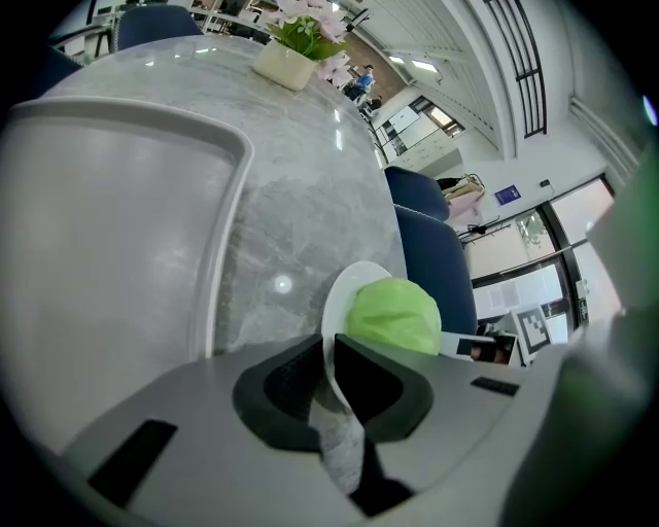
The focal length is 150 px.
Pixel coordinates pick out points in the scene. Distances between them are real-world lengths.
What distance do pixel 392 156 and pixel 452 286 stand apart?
16.467 feet

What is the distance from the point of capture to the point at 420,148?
2968 millimetres

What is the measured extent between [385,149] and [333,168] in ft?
17.94

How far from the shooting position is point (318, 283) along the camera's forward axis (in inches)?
5.19

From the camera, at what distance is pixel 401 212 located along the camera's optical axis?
0.35 meters

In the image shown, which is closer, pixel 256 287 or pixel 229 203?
pixel 229 203

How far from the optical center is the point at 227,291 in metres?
0.09

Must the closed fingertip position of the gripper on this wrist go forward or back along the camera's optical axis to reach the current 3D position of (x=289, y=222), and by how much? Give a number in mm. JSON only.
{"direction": "forward", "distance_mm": 22}

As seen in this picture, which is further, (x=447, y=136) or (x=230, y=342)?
(x=447, y=136)

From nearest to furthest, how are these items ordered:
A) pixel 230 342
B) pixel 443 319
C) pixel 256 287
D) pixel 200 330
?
1. pixel 200 330
2. pixel 230 342
3. pixel 256 287
4. pixel 443 319

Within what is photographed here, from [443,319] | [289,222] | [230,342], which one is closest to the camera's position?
[230,342]

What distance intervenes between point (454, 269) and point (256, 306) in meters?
0.34

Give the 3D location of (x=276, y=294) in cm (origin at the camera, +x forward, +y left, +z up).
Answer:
(10.7, 3.7, -2.5)

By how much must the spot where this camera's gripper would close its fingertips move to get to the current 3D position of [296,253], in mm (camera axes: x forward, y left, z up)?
(17, 35, 59)

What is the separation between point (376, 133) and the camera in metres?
4.53

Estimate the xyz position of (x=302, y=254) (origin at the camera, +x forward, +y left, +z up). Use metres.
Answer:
(0.130, 0.022, 0.005)

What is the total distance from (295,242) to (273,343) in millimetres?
80

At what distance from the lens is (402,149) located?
144.58 inches

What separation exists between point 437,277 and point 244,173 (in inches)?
13.42

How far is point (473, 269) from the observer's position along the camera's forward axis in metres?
2.22

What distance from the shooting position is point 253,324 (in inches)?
3.56

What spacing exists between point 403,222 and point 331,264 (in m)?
0.27

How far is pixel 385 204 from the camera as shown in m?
0.29

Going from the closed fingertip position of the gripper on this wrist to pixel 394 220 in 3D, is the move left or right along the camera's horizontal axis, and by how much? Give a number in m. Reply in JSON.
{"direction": "right", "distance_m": 0.124}

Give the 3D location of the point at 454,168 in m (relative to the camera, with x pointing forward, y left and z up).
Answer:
(2.611, -2.824, 2.071)

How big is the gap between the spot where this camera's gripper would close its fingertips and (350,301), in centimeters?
3.3

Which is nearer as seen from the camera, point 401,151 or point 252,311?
point 252,311
